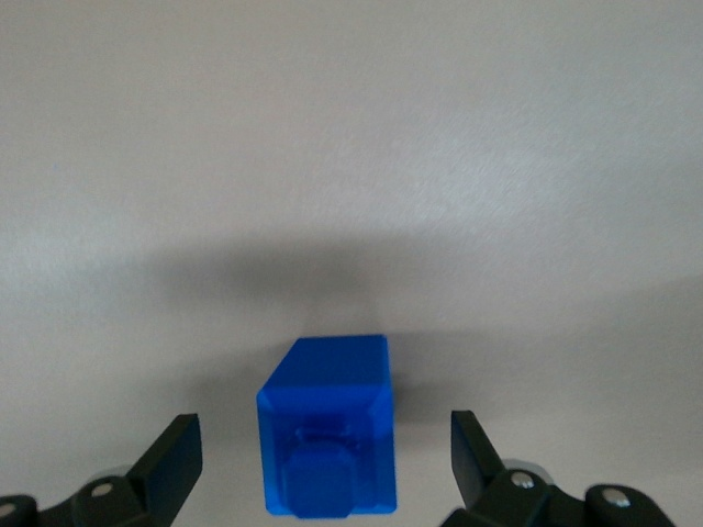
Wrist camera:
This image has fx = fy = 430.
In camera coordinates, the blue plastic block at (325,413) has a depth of 13.8cm.
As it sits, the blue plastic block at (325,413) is 8.1cm tall.
